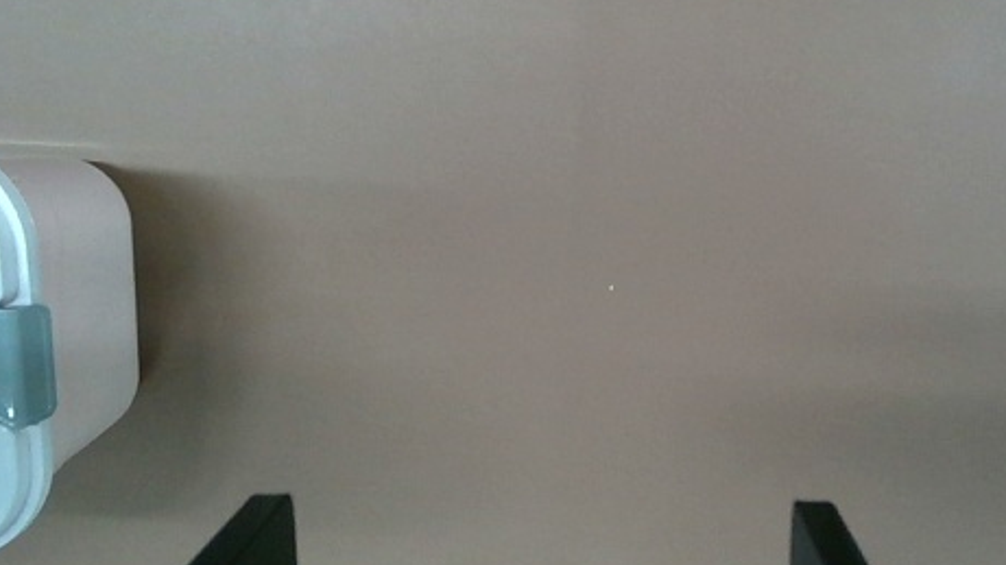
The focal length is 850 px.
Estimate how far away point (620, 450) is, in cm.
59.3
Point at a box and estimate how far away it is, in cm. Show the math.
Pixel: (25, 345)
Edges: (20, 160), (20, 531)
Size in the image = 531 - 160 = 371 px
Actual size ≈ 20.8 cm
Depth = focal length * actual size / size in the image = 850 * 20.8 / 371 = 47.7 cm
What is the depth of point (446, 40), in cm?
56.1
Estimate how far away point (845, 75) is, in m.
0.554
